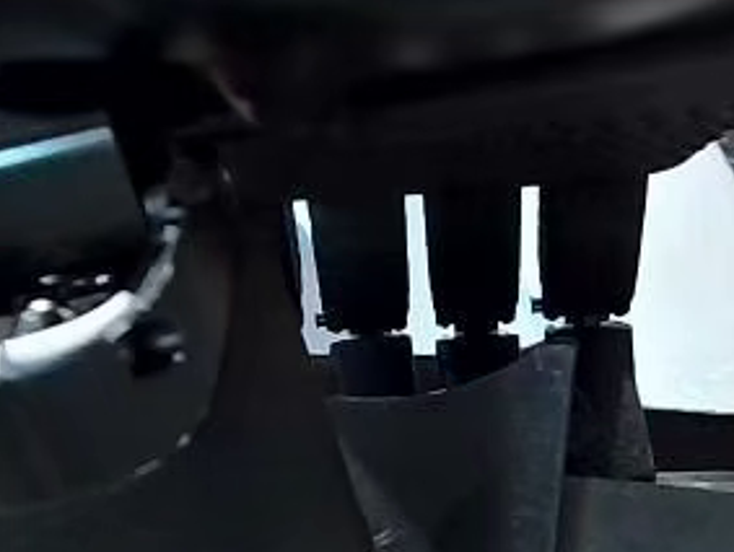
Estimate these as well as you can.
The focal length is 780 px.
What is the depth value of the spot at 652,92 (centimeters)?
6cm

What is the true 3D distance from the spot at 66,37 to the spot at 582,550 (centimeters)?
7cm

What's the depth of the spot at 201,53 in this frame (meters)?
0.06m

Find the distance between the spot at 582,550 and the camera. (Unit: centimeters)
8cm

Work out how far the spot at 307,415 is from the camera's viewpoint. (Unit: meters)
0.06m

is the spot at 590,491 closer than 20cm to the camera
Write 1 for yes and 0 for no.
1

